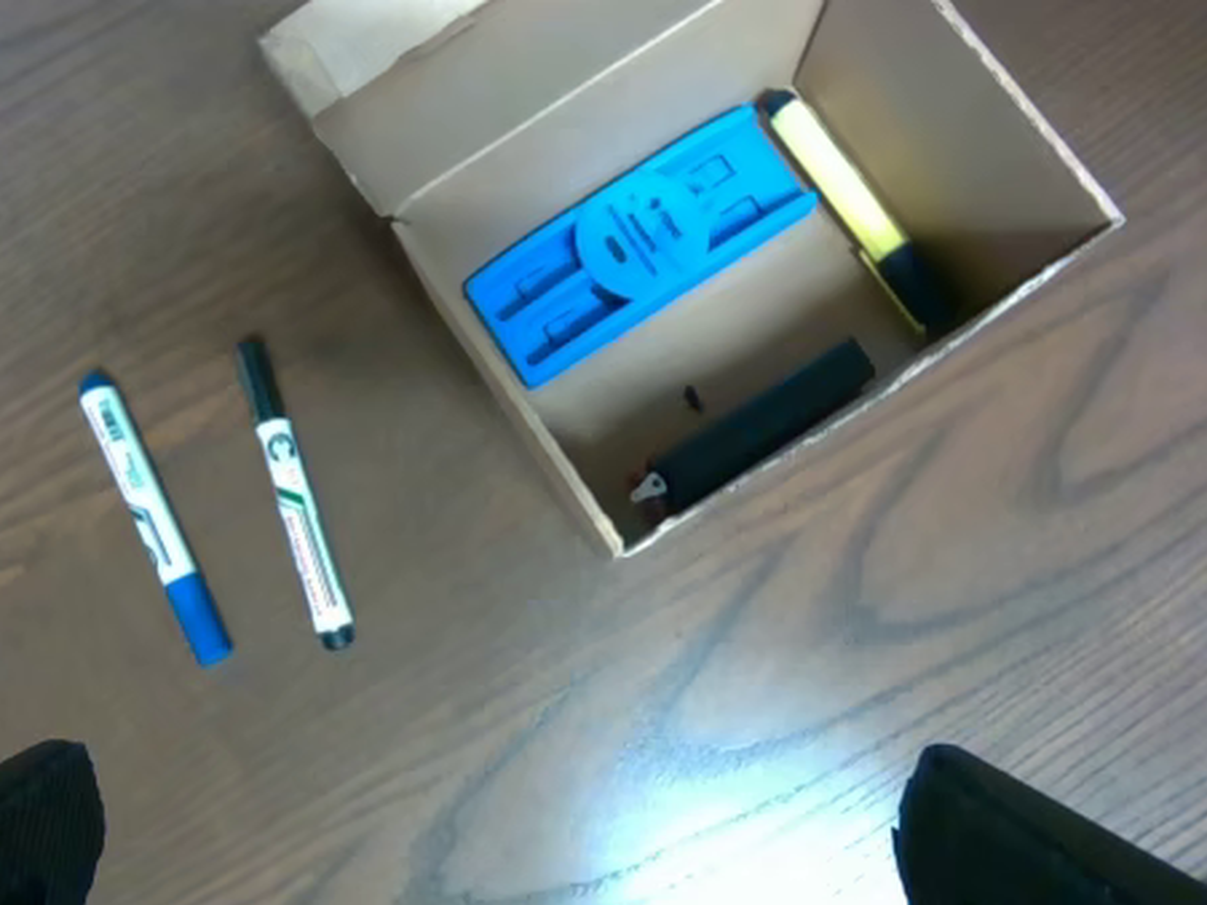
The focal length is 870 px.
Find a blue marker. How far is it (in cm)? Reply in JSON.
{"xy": [100, 400], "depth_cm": 38.0}
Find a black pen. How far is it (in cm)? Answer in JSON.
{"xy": [327, 601], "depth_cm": 36.1}
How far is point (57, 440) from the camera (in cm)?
39.6
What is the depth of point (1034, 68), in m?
0.375
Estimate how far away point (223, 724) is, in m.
0.374
